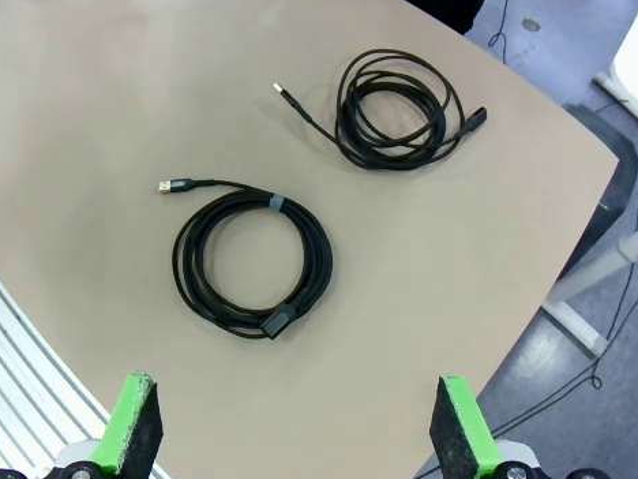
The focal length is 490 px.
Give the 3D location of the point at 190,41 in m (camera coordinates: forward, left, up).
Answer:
(0.568, 0.157, 0.249)

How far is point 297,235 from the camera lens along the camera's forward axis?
482 mm

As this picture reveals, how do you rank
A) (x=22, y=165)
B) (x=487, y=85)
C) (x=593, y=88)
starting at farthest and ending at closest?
1. (x=593, y=88)
2. (x=487, y=85)
3. (x=22, y=165)

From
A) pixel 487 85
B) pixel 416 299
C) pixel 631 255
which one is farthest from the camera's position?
pixel 631 255

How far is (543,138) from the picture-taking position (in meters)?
0.540

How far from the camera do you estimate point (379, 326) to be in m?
0.454

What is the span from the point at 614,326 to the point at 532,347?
0.314m

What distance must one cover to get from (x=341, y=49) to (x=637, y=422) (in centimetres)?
142.7

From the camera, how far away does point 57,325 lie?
17.25 inches

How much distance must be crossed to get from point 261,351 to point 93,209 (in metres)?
0.234

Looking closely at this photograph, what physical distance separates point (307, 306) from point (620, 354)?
1.341 m

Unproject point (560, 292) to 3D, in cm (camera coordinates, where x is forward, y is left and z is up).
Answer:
(120.6, -64.9, -13.5)

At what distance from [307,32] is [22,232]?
41.2 cm

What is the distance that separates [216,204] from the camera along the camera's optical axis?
1.564ft

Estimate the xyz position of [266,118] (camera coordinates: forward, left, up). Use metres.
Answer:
(0.530, 0.056, 0.134)

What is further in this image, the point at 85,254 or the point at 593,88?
the point at 593,88

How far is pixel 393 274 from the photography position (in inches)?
18.61

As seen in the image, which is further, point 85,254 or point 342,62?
point 342,62

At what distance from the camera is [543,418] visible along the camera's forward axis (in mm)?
1258

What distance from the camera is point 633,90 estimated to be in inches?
23.44

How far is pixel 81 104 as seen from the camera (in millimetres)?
531

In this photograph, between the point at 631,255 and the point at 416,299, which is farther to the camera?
the point at 631,255

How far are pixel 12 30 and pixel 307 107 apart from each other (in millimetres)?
463
